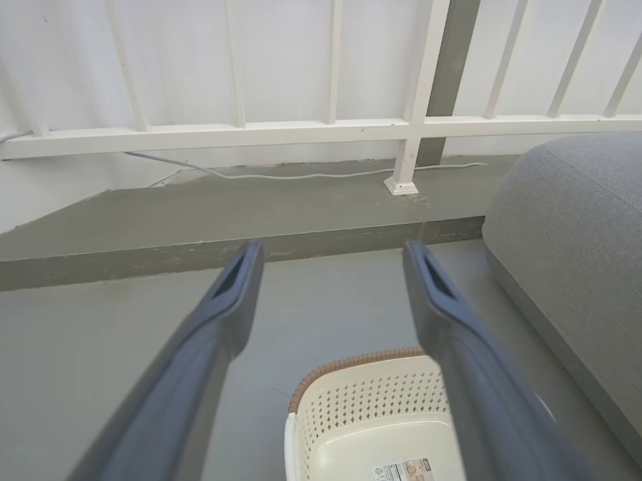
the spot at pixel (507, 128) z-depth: 33in
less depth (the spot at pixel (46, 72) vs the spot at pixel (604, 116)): the spot at pixel (46, 72)
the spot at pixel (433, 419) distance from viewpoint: 21in
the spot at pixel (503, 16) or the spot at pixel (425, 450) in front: the spot at pixel (425, 450)
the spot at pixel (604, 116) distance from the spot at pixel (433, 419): 36in
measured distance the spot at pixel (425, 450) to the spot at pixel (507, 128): 29in
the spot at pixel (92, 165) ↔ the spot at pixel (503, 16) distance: 42in
